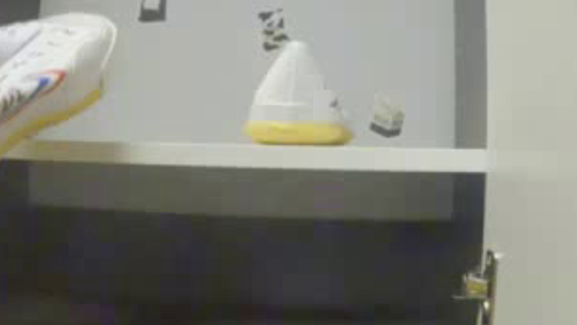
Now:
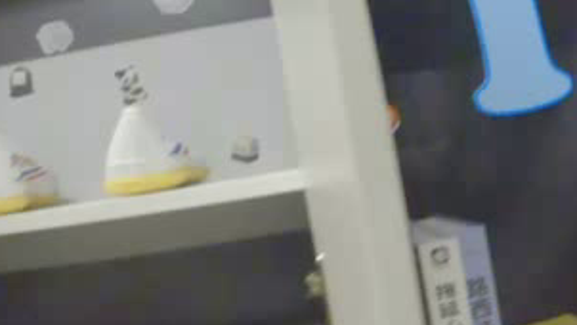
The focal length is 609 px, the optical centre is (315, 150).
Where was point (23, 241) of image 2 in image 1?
[128, 175]
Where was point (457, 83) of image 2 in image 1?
out of view
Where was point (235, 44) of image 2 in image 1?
[394, 6]
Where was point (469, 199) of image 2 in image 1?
out of view
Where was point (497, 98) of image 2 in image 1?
out of view
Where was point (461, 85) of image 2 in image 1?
out of view
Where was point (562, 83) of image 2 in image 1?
out of view
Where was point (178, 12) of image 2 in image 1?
out of view
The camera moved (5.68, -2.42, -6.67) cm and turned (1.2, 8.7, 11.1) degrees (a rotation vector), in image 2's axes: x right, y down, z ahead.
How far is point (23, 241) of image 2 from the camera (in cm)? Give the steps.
Match in image 1: (128, 175)
Lens distortion: too large to triangulate
Depth ≈ 69.4 cm
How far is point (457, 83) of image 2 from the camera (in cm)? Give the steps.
Match in image 1: out of view, so can't triangulate
Depth ≈ 91.2 cm
